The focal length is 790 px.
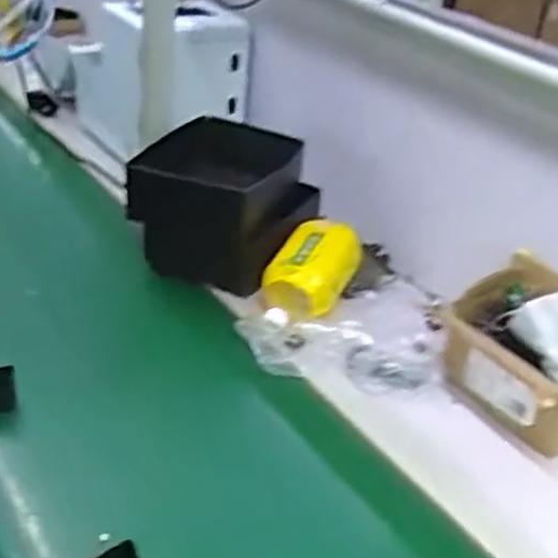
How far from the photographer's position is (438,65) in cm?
127.5

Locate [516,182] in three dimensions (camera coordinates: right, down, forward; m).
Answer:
(0.385, -0.156, 1.267)

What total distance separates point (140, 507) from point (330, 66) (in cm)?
82.4

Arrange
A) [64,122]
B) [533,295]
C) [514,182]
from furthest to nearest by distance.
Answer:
[64,122]
[514,182]
[533,295]

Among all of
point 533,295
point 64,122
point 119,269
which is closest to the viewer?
point 533,295

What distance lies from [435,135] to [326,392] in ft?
1.71

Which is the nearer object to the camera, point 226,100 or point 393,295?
point 393,295

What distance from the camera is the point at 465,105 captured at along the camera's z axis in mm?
1276

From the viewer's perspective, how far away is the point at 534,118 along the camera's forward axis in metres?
1.20

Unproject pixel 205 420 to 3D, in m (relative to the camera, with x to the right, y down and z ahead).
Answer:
(-0.100, 0.194, 1.093)

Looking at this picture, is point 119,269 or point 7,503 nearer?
point 7,503

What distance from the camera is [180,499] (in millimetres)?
1070

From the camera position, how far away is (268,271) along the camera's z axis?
43.30 inches

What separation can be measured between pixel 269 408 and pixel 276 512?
0.14 m

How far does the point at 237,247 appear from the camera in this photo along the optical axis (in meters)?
1.16

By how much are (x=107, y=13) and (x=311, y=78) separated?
394 millimetres

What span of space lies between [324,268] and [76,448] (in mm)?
441

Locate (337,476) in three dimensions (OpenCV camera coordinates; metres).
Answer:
(0.071, 0.241, 0.969)

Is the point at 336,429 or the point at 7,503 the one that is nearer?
the point at 7,503

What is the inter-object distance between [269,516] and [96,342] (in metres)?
0.36

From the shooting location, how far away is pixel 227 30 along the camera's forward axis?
4.579 ft

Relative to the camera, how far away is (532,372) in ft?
2.95

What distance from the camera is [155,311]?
1.13 metres
